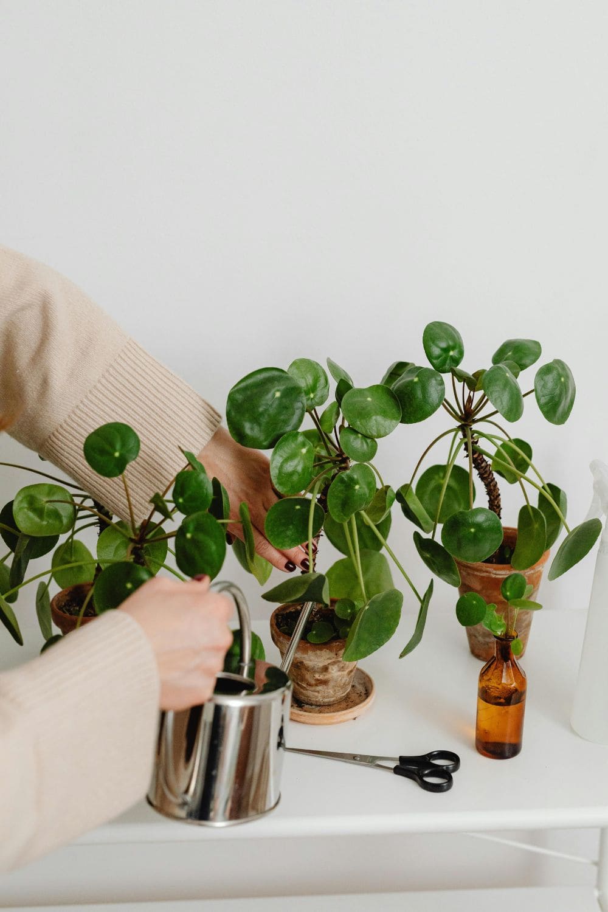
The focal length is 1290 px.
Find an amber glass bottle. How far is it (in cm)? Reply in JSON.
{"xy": [500, 703], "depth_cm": 108.5}
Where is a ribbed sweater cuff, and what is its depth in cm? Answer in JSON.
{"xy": [146, 416], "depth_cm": 114.9}
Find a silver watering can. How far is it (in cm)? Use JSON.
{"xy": [228, 740], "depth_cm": 92.9}
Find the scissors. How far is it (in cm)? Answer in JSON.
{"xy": [407, 767], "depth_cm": 106.4}
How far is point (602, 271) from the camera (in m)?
1.380
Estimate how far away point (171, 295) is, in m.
1.347
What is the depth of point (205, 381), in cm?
137.5
